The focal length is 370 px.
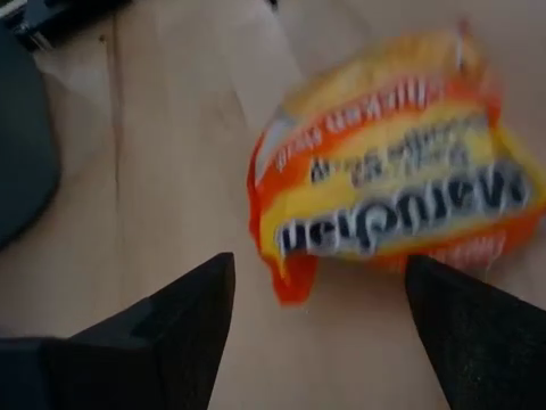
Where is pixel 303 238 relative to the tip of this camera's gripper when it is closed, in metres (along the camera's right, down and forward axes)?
(-0.006, -0.009, 0.014)

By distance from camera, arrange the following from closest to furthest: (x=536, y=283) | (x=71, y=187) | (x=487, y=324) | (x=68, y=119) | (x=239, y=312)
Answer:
(x=487, y=324)
(x=536, y=283)
(x=239, y=312)
(x=71, y=187)
(x=68, y=119)

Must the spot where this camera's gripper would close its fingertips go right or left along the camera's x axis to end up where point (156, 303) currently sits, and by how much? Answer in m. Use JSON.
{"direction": "left", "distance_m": 0.039}

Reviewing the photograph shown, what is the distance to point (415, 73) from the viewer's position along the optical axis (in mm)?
135

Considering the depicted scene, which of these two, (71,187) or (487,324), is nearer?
(487,324)

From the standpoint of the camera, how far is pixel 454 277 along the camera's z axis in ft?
0.277

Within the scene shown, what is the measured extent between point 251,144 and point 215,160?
0.078 ft

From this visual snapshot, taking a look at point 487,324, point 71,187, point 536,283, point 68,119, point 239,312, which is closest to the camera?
point 487,324

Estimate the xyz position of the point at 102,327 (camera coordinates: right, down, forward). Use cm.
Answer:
(-2.9, 2.1, 6.5)

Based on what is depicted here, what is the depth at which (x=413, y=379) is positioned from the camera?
0.423ft

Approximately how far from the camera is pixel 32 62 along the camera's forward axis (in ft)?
1.125

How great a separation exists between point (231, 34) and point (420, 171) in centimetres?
22.5

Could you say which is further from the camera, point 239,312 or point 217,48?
point 217,48

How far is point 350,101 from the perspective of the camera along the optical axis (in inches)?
5.46

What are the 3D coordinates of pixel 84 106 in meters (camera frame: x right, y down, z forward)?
(-0.152, -0.080, 0.306)

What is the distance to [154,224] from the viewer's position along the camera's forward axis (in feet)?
0.692

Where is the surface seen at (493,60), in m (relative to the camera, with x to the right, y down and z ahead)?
(0.117, -0.077, 0.188)

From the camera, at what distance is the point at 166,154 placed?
9.42 inches

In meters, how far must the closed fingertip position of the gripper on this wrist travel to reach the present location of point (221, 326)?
0.035

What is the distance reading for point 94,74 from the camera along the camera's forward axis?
33.0 centimetres

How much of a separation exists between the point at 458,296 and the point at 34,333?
212mm

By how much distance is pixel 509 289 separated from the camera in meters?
0.133

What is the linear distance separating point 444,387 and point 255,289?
0.098 metres

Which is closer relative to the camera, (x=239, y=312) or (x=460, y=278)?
(x=460, y=278)

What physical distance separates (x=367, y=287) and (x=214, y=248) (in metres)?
0.079

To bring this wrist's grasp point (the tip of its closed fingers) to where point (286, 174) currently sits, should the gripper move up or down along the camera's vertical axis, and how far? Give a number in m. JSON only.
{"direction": "up", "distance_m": 0.031}

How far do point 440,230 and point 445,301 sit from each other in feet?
0.113
